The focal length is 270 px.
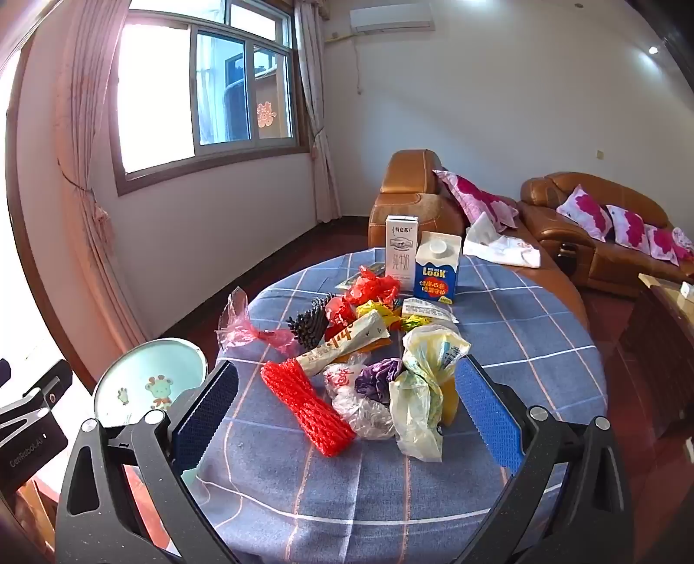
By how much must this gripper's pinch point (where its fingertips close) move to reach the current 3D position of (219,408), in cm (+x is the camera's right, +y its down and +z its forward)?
(-4.7, 1.0, -4.5)

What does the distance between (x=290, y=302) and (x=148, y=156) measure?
1275mm

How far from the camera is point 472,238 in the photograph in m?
1.241

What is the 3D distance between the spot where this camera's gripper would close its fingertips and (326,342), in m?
0.199

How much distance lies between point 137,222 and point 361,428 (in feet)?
4.373

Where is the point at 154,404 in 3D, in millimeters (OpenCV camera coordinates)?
(-375, 239, 394)

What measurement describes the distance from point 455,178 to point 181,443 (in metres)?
1.606

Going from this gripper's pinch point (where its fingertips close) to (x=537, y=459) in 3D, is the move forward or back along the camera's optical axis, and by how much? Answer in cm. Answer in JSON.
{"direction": "back", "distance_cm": 8.6}

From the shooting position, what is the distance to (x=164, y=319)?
121.1cm

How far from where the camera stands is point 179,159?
1.167 m

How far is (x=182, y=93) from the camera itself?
3.454 ft

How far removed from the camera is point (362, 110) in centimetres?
228.4

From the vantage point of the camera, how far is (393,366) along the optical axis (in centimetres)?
25.3

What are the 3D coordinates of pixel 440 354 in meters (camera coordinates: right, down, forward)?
(0.099, 0.071, 0.254)

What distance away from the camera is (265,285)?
1.881m

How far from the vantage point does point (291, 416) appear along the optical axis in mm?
258

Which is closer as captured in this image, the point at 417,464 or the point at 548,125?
the point at 417,464

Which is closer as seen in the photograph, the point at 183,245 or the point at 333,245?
the point at 183,245

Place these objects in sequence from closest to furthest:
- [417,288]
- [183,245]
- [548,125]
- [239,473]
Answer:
[239,473] < [417,288] < [183,245] < [548,125]

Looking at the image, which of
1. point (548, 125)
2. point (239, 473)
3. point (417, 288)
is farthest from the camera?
point (548, 125)

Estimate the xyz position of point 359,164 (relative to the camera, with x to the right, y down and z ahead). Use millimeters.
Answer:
(164, -1229, 2554)

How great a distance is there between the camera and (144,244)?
1043mm

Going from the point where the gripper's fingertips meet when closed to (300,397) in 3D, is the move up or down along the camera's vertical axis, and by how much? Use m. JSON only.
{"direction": "down", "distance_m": 0.074}

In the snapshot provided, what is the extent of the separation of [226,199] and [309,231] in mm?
1146

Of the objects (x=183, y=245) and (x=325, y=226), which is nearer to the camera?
(x=183, y=245)

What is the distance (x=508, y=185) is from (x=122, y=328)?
122.74 inches

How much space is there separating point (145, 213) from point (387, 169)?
4.496ft
